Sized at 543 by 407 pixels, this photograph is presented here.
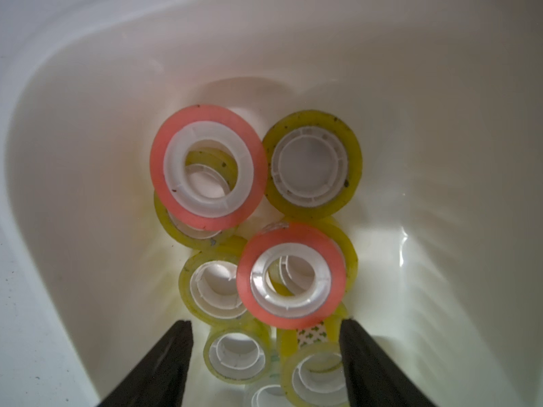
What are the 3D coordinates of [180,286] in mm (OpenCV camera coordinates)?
(-52, 44, 128)

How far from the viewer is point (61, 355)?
17.0 centimetres

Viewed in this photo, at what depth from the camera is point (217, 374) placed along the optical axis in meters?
0.14

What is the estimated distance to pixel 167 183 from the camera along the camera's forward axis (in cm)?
10.3

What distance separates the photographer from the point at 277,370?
0.494 feet

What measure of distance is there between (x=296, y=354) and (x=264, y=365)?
39mm

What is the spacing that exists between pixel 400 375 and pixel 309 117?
0.09 m

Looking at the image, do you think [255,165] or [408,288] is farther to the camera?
[408,288]

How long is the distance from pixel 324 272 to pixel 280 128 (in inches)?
2.58

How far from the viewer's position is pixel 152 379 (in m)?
0.06

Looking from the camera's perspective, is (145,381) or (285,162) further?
(285,162)

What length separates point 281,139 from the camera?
108 mm

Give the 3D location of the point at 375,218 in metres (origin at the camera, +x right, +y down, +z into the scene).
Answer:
(0.059, 0.008, 0.133)

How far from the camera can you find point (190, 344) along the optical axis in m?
0.10

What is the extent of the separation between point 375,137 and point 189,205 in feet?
0.33

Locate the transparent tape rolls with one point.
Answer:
(313, 166)

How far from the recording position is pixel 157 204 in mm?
114

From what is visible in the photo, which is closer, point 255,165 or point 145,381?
point 145,381
